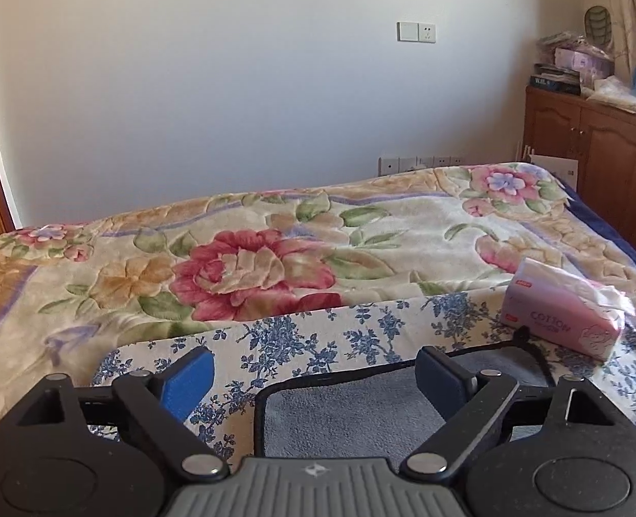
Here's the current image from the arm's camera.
### distance camera the spot at (x=187, y=252)
Use feet.
2.2

### distance camera the spot at (x=397, y=150)
Use feet.
5.2

### distance camera the spot at (x=335, y=59)
Use feet.
4.5

